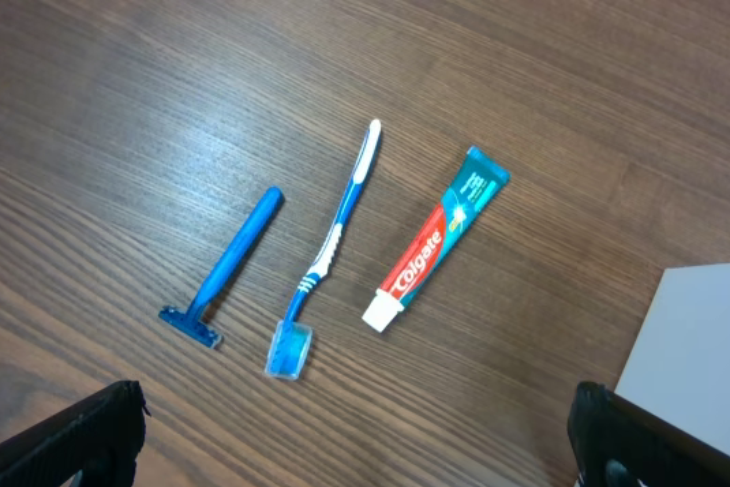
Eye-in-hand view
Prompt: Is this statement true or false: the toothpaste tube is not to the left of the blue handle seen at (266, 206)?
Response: true

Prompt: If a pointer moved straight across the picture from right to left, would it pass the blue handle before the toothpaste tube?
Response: no

